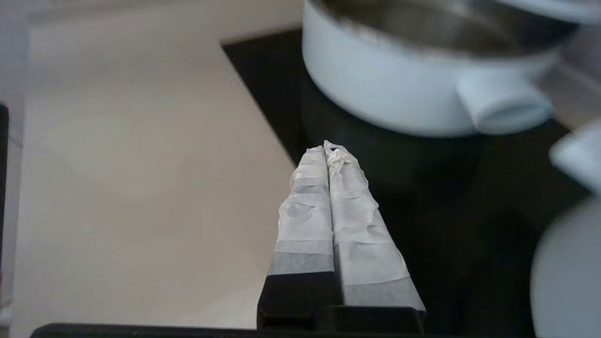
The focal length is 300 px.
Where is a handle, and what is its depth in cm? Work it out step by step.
Location: (508, 106)
Edges: (464, 105), (551, 102)
Size in the image = √((551 − 464)² + (105 − 102)²) = 87 px
Real size ≈ 8.3 cm
Depth = focal length × real size / size in the image = 300 × 8.3 / 87 = 28.6 cm
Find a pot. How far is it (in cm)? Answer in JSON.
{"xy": [430, 66], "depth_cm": 28.5}
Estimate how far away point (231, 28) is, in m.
0.50
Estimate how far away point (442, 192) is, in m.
0.31
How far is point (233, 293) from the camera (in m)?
0.24
